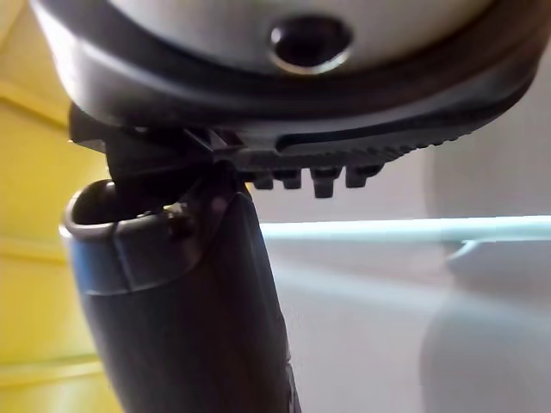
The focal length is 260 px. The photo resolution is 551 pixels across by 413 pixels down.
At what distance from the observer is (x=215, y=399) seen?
74 millimetres

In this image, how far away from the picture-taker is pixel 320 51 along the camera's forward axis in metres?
0.057

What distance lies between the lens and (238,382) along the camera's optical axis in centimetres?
7.6

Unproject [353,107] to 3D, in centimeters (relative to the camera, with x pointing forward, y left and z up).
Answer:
(6.1, -1.7, 2.4)

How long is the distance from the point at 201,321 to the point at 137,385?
0.080ft

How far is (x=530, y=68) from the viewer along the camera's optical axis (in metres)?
0.060

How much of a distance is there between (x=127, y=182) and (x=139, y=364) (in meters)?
0.050

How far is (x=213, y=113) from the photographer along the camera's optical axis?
60mm

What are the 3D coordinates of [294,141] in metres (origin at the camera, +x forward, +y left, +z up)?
(0.075, -0.004, 0.020)

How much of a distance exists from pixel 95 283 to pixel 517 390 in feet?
0.809

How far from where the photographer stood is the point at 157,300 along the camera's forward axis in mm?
68

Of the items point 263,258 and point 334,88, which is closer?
point 334,88

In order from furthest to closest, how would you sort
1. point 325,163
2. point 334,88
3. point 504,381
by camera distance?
point 504,381
point 325,163
point 334,88

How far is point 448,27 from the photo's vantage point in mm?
53

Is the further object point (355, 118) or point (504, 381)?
point (504, 381)

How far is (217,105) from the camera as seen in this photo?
59 mm

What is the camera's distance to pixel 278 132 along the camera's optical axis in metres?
0.069

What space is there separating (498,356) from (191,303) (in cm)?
23.6

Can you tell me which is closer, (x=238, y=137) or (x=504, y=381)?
(x=238, y=137)

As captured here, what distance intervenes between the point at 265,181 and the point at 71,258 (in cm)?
5.5

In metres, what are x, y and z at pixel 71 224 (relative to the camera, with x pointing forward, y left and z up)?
(0.064, 0.052, -0.003)

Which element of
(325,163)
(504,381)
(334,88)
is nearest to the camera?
(334,88)

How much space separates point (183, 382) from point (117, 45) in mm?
85
